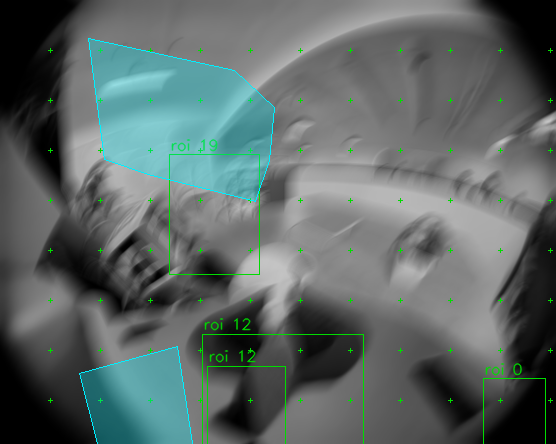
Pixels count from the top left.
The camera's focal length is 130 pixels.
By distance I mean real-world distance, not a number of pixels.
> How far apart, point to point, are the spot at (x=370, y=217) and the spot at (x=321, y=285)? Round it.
around 0.56 m
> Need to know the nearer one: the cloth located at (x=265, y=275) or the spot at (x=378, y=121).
the cloth located at (x=265, y=275)
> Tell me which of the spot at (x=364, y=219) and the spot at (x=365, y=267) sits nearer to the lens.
the spot at (x=365, y=267)
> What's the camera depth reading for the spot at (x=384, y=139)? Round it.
around 3.59 m
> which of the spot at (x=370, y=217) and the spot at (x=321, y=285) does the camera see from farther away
the spot at (x=370, y=217)
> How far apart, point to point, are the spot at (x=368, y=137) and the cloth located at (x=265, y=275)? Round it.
around 6.26 m
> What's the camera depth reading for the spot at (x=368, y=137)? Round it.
around 4.00 m
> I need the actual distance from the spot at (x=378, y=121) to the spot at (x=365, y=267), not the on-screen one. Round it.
around 6.05 m
